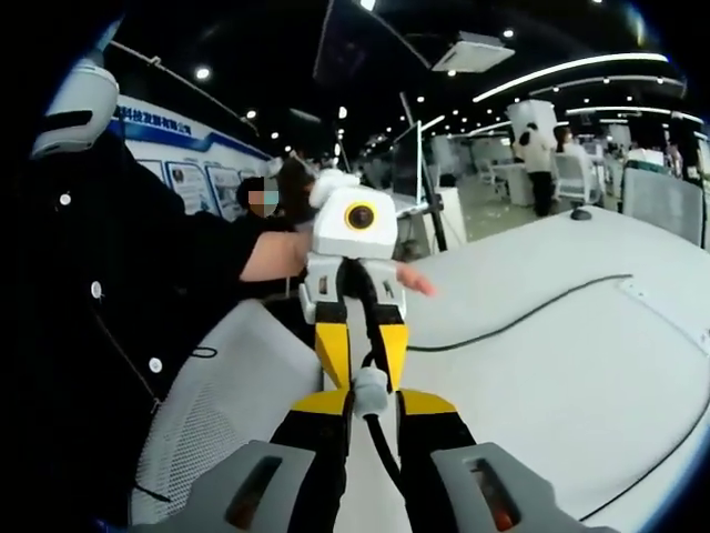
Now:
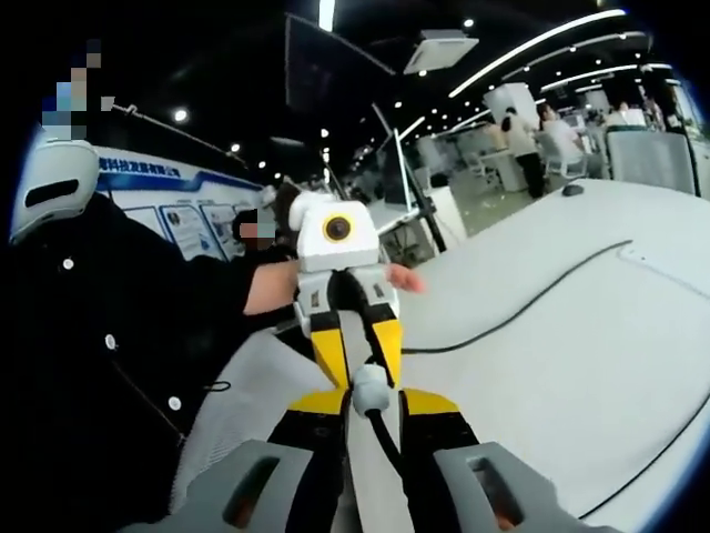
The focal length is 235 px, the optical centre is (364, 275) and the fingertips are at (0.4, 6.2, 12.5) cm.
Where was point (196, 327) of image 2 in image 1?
[188, 286]
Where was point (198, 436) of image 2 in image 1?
[174, 403]
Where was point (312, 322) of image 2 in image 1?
[317, 310]
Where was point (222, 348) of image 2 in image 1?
[211, 312]
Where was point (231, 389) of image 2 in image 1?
[216, 357]
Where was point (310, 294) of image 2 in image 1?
[318, 279]
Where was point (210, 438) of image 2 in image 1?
[187, 405]
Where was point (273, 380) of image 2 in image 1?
[261, 355]
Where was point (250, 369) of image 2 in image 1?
[237, 339]
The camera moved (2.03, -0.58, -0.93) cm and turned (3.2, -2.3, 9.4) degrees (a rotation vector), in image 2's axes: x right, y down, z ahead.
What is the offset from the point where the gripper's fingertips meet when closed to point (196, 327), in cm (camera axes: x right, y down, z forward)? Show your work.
Match in image 1: (188, 286)
Lens distortion: too large to triangulate
Estimated depth ~ 25.4 cm
Right of the camera ~ -22.8 cm
Down from the camera ~ 7.0 cm
Offset = (right, down, depth) - fingertips = (-22.8, 7.0, 25.4) - (0.4, 6.2, 12.5) = (-23.2, 0.8, 12.9) cm
Between the fingers? no
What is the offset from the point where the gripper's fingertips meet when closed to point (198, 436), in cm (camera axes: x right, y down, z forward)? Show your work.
Match in image 1: (174, 403)
Lens distortion: too large to triangulate
Estimated depth ~ 16.7 cm
Right of the camera ~ -18.9 cm
Down from the camera ~ 18.3 cm
Offset = (right, down, depth) - fingertips = (-18.9, 18.3, 16.7) - (0.4, 6.2, 12.5) = (-19.3, 12.1, 4.2) cm
Between the fingers? no
